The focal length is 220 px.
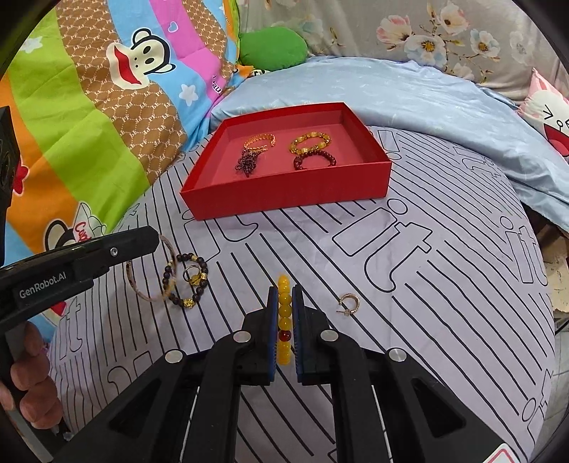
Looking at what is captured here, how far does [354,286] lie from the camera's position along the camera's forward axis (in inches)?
7.22

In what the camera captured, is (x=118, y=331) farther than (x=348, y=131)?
No

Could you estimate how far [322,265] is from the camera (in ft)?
0.66

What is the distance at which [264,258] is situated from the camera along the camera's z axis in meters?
0.22

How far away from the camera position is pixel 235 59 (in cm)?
59.2

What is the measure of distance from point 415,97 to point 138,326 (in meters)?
0.70

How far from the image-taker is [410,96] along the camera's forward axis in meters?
0.40

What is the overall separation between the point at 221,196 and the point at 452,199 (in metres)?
0.29

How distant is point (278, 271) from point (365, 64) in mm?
1033

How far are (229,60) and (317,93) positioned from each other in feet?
1.32

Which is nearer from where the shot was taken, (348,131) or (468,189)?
(468,189)

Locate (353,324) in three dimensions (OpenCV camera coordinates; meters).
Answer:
(0.055, 0.068, 0.163)

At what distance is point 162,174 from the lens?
0.40 metres

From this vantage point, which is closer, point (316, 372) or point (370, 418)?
point (370, 418)

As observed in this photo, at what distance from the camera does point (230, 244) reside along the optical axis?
0.24 meters

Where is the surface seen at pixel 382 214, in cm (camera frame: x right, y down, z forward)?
(10.8, -2.8, 22.7)

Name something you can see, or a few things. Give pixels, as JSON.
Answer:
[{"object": "small gold hoop earring", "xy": [349, 304]}, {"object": "yellow bead bracelet", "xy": [283, 320]}]

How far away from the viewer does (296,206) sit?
0.834ft
